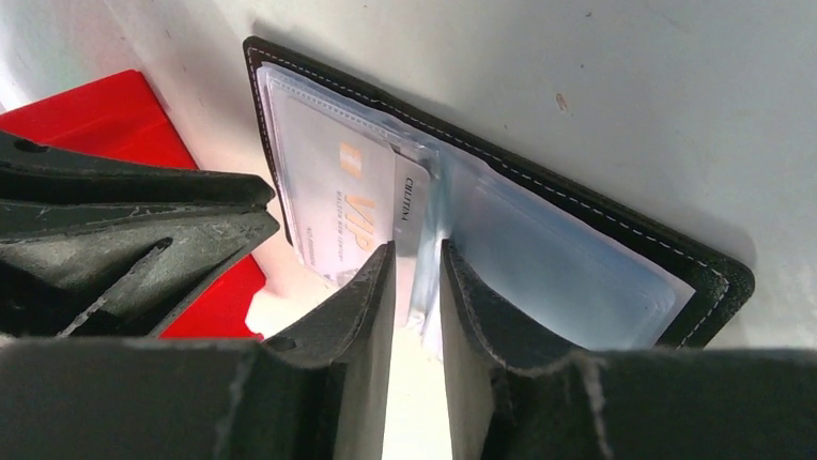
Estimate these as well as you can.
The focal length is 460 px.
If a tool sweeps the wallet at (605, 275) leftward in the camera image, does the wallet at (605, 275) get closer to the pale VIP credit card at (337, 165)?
Yes
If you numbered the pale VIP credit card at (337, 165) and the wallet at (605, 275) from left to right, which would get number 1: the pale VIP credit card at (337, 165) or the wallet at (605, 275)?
The pale VIP credit card
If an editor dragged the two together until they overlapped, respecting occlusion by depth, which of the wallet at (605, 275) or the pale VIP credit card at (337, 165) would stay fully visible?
The wallet
